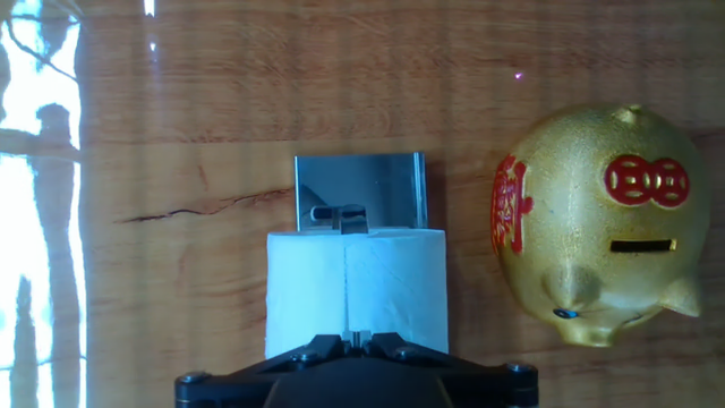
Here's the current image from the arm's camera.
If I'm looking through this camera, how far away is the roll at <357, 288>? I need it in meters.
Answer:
The depth is 0.283 m.
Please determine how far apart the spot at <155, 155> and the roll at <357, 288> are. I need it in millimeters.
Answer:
~207 mm
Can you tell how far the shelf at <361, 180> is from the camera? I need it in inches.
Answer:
Maybe 15.5 in.
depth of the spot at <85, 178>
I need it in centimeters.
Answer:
Somewhere near 38.9 cm.
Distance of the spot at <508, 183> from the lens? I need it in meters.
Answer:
Roughly 0.333 m from the viewpoint.
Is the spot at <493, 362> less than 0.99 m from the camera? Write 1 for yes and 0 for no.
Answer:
1
